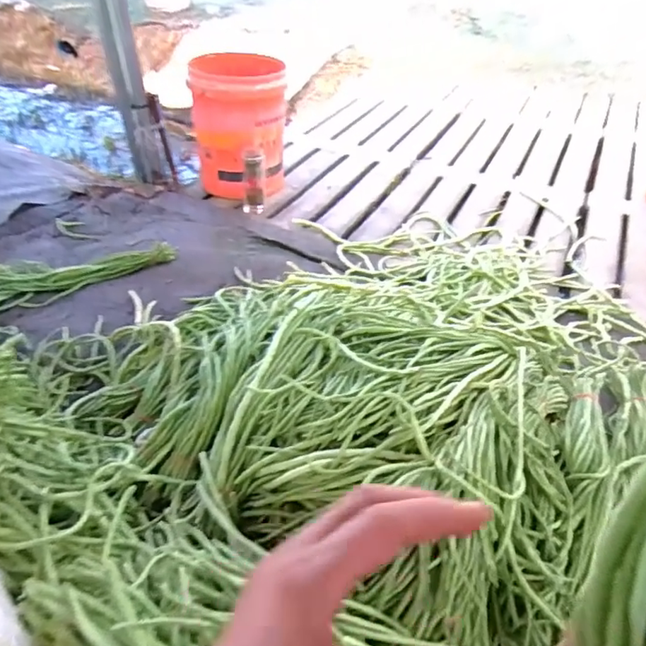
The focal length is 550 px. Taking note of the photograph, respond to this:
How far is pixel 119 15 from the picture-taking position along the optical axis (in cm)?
153.2

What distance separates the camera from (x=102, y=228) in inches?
62.34

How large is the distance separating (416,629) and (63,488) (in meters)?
0.52

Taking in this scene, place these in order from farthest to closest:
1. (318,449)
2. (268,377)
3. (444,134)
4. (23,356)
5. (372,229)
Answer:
(444,134), (372,229), (23,356), (268,377), (318,449)

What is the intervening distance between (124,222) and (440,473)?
124.5cm

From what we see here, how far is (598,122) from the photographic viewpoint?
7.651ft

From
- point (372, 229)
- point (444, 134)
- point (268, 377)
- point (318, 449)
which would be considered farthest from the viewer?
point (444, 134)

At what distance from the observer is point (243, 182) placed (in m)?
1.63

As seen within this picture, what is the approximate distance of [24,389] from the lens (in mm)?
1028

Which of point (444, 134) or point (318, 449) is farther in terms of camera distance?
point (444, 134)

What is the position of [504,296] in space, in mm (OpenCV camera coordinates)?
(427, -62, 1288)

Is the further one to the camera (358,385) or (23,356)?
(23,356)

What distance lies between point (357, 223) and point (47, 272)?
0.85m

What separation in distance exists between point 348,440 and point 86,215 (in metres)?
1.24

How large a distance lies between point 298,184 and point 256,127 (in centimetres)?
28.7

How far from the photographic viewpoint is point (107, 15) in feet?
4.97

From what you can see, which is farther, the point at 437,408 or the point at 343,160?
the point at 343,160

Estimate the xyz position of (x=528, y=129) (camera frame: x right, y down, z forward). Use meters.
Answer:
(0.838, -0.789, 2.239)

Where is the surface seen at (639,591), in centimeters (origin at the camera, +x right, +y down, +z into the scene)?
(10.8, 9.1, 18.7)

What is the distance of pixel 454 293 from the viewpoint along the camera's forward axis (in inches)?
50.47

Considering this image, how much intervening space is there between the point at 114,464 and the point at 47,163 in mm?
1695

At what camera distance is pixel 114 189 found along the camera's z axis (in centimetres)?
173.4

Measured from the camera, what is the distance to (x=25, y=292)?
4.340ft
